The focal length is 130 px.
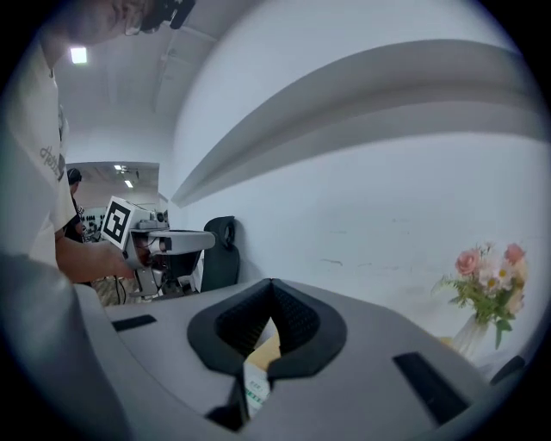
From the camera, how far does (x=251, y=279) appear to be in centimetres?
70.0

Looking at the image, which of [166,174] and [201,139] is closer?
[201,139]

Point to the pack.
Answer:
(254, 388)

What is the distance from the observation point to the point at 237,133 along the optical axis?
460 mm

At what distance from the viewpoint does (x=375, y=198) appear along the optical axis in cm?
30.0

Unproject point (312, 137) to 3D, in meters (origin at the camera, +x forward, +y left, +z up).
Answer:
(0.398, -0.130, 0.279)

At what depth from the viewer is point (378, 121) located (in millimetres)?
257

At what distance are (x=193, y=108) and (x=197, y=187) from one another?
2.546ft

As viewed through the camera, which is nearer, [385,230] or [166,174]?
[385,230]

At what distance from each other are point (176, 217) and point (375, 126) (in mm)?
2567

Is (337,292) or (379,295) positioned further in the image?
(337,292)

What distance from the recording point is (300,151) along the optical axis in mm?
436

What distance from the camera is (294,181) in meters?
0.47

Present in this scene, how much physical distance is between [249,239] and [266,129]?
526 mm

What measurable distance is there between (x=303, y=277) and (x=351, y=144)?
48.8 cm

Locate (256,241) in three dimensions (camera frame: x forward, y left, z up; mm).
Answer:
(641, 91, -117)

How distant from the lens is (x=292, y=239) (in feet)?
1.63

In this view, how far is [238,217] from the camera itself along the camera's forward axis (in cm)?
72.3
